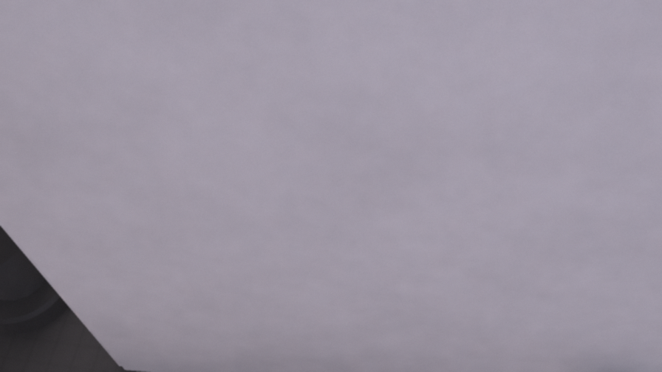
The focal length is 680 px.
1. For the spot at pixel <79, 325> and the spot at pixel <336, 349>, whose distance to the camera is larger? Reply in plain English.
My answer is the spot at pixel <79, 325>.
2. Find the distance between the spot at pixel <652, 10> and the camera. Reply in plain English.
That's 257mm.
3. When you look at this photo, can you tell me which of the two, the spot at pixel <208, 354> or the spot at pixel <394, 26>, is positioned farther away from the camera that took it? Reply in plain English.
The spot at pixel <208, 354> sits farther back.
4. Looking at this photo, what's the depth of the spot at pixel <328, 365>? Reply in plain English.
633mm, roughly.
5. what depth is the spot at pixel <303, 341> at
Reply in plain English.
The spot at pixel <303, 341> sits about 584mm away.
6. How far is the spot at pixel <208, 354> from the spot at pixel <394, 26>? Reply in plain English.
Close to 446mm.
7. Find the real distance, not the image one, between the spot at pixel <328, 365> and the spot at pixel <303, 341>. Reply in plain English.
Roughly 63mm.
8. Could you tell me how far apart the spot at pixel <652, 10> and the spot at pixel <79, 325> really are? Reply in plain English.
It comes to 645mm.
